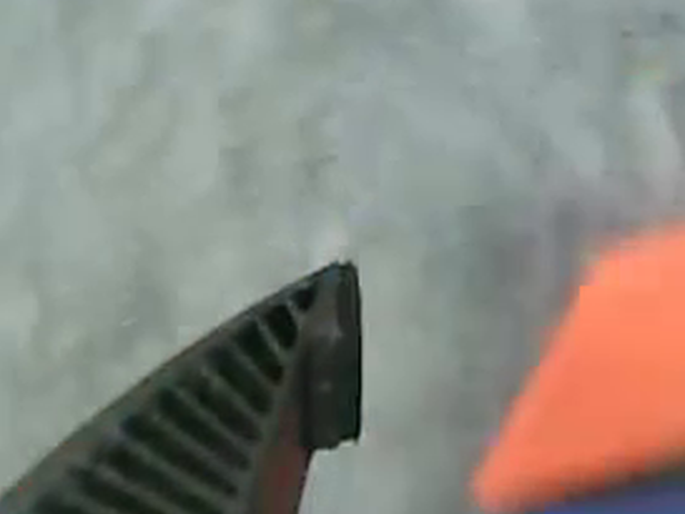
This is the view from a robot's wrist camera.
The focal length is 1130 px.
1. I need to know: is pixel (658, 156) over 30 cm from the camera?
no
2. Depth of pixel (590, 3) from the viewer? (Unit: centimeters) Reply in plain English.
The z-distance from the camera to pixel (590, 3) is 15.6 cm.
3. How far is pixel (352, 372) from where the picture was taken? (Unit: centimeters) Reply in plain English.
The distance between the lens and pixel (352, 372) is 11.8 cm.
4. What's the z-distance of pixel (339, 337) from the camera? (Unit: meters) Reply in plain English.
Pixel (339, 337) sits 0.114 m from the camera.
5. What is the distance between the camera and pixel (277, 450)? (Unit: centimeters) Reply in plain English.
Pixel (277, 450) sits 10.4 cm from the camera.
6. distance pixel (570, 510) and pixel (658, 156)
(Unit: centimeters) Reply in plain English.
In the real scene, pixel (570, 510) and pixel (658, 156) are separated by 4.9 cm, point to point.
